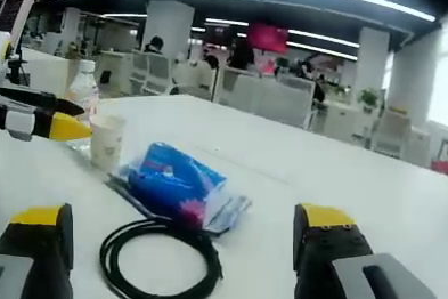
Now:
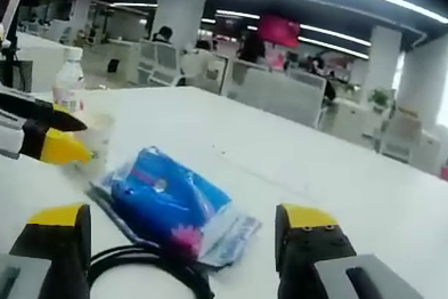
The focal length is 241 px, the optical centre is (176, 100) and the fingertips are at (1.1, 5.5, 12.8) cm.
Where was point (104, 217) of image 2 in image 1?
[121, 200]
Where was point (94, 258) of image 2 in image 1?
[115, 232]
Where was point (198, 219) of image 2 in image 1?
[201, 192]
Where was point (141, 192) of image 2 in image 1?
[154, 177]
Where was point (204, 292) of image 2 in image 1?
[209, 252]
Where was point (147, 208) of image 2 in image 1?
[159, 189]
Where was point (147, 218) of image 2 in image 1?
[159, 197]
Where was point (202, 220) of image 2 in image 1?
[204, 192]
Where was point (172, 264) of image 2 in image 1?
[180, 232]
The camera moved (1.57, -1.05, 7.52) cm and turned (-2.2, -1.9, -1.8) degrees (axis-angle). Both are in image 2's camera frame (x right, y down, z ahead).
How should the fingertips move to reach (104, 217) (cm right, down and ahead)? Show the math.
In image 1: (121, 200)
Lens distortion: too large to triangulate
Depth ~ 26.7 cm
Right of the camera ~ -9.1 cm
Down from the camera ~ 14.7 cm
Offset = (right, down, depth) - fingertips = (-9.1, 14.7, 26.7) - (1.1, 5.5, 12.8) = (-10.2, 9.2, 13.9) cm
Between the fingers? no
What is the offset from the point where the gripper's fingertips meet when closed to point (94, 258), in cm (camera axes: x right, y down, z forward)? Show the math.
In image 1: (115, 232)
Lens distortion: too large to triangulate
Depth ~ 19.1 cm
Right of the camera ~ -8.2 cm
Down from the camera ~ 15.7 cm
Offset = (right, down, depth) - fingertips = (-8.2, 15.7, 19.1) - (1.1, 5.5, 12.8) = (-9.3, 10.2, 6.3) cm
Between the fingers? no
